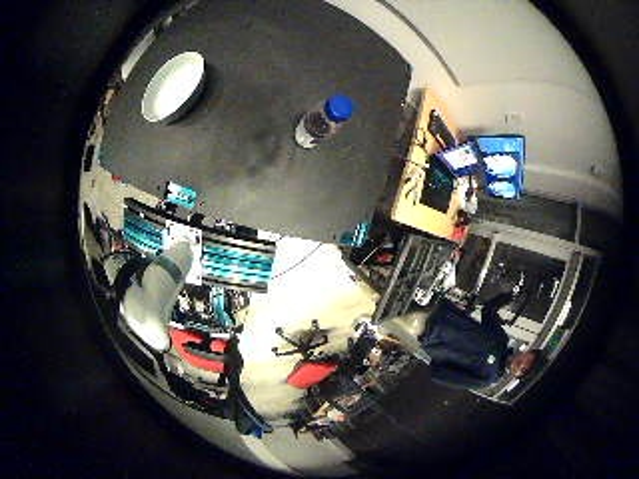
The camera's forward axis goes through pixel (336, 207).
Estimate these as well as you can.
Q1. Between the surface at x=428, y=184 and the surface at x=378, y=162, which is further from where the shot was taken? Answer in JSON.
A1. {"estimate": "surface at x=428, y=184"}

Q2. The surface at x=372, y=172 — depth, in centimeters? Answer in JSON.
A2. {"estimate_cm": 49.0}

Q3. Which sits closer to the camera, the bottle at x=322, y=122 or the surface at x=428, y=296, in this frame? Answer in JSON.
A3. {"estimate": "bottle at x=322, y=122"}

Q4. What distance is the surface at x=356, y=320 from the camera at, in centimeters? Answer in JSON.
A4. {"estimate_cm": 168.3}

